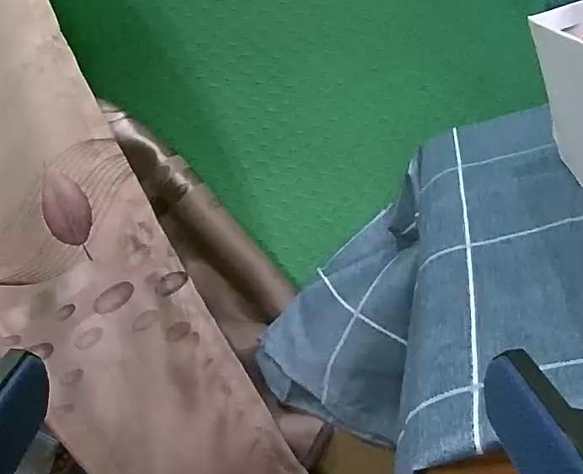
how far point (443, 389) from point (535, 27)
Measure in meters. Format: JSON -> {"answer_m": 0.24}
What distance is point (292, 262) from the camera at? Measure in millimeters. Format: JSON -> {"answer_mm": 723}
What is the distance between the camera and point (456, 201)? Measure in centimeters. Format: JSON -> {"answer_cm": 37}
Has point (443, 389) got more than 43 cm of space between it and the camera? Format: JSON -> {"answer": false}
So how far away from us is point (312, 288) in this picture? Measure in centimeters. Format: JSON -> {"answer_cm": 59}
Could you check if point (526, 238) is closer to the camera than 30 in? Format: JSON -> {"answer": true}
